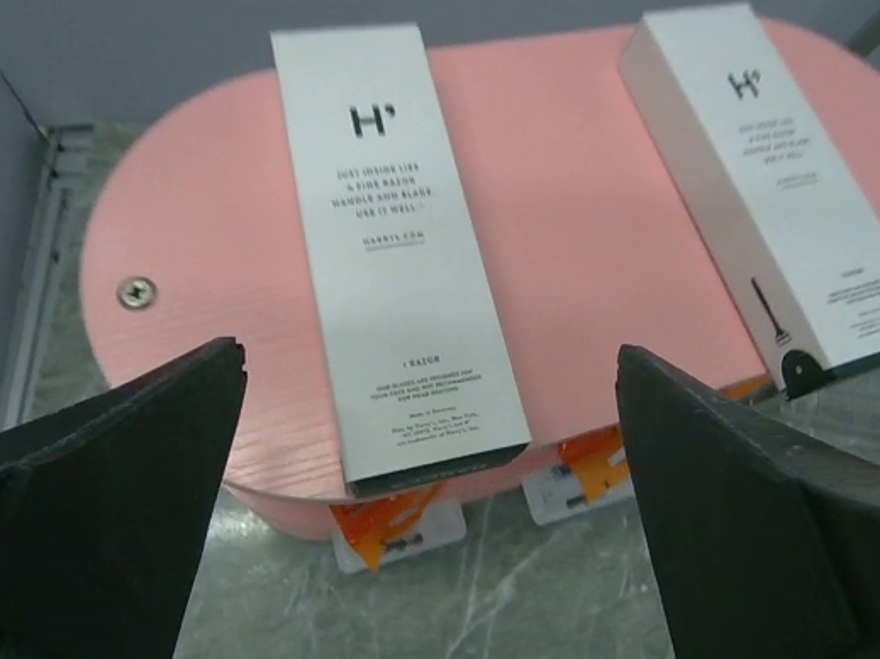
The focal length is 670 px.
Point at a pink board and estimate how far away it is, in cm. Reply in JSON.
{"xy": [599, 265], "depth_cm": 26.7}
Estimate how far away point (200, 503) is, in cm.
12.4
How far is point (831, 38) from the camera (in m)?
0.64
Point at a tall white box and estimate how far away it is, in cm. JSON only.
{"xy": [833, 307], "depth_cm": 23.8}
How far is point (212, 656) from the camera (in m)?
0.49
